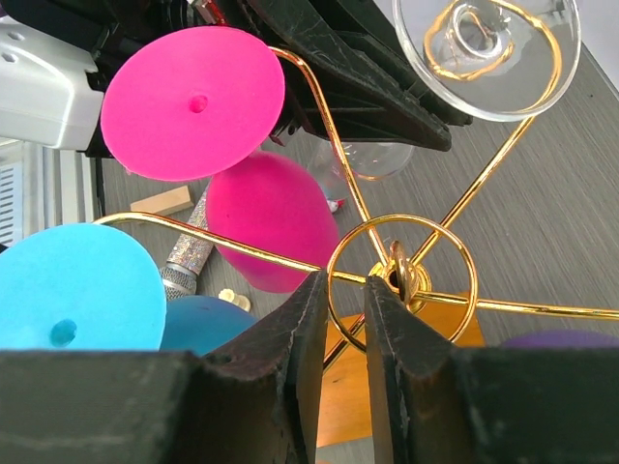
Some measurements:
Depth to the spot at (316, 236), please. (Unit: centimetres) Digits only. 26.7
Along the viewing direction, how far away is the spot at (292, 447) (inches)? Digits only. 3.2
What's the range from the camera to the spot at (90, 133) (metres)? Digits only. 0.270
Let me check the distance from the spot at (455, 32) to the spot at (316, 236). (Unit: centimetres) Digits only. 14.4
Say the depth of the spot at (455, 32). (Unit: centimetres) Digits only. 16.4
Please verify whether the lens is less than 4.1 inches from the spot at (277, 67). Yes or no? No.
